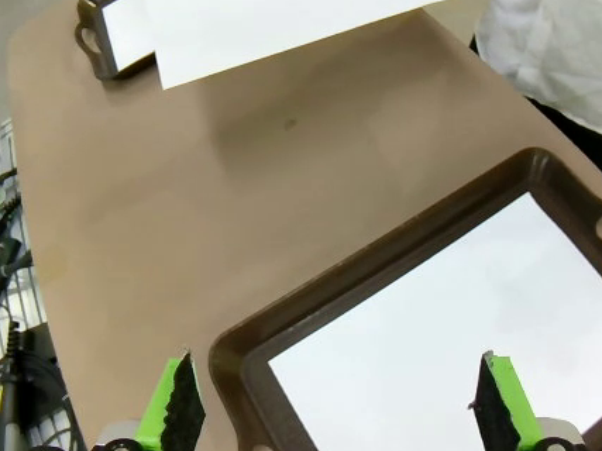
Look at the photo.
Question: How far does point (164, 196) lie from the point of view of this shot, in centimetres?
Answer: 57.2 cm

Question: Need the farther of point (154, 88) and point (423, 68) from the camera.
Answer: point (154, 88)

Question: Estimate the camera's range to point (103, 120). In centimetres, please.
Answer: 65.9 cm

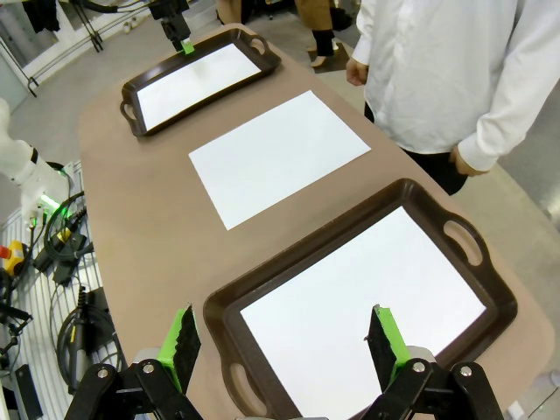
Question: How far does point (187, 297) lie from the point of view of this shot, in centimetres?
Answer: 47.4 cm

Question: Need the farther of point (238, 160) and point (276, 26) from the camera.
Answer: point (276, 26)

Question: Estimate the camera's range to point (329, 157). In centimetres, please.
Answer: 55.9 cm

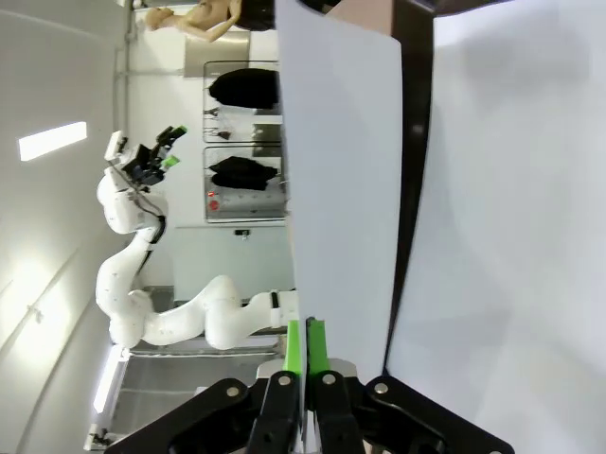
Question: How far does point (424, 316) lie from the point of view of this shot, in centimetres?
Answer: 23.8 cm

Question: Need the farther of point (42, 154) and point (101, 378) from the camera.
Answer: point (101, 378)

Question: Estimate the camera's range to point (150, 352). In centimetres, please.
Answer: 390.3 cm

